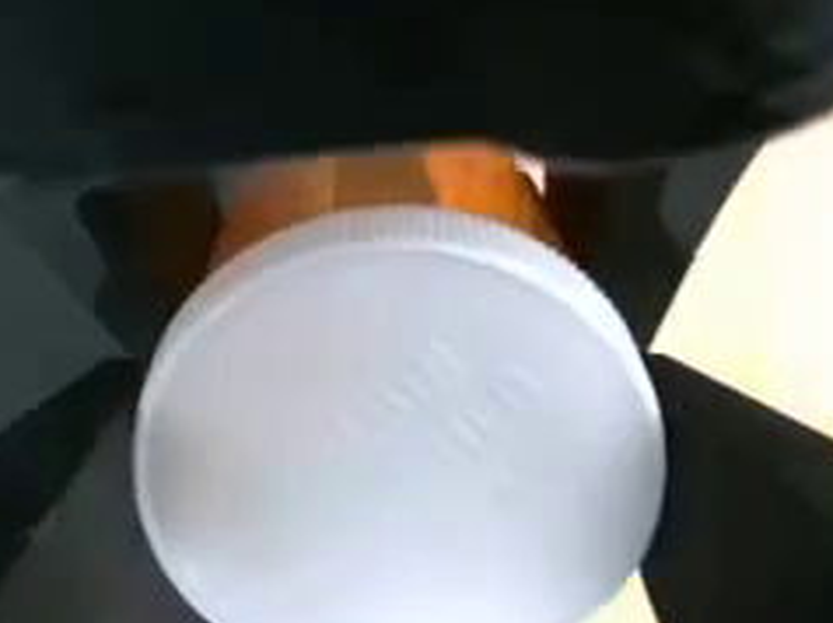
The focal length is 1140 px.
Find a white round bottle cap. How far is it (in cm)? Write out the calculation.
Pixel: (397, 463)
Edges: (162, 563), (625, 332)
Apparent size = sqrt((625 - 162)^2 + (563 - 332)^2) = 517 px
Physical size ≈ 4.3 cm
Depth = focal length * physical size / apparent size = 1140 * 4.3 / 517 = 9.5 cm
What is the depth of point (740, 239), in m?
0.297
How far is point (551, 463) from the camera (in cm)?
9.4
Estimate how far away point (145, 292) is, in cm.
12.1
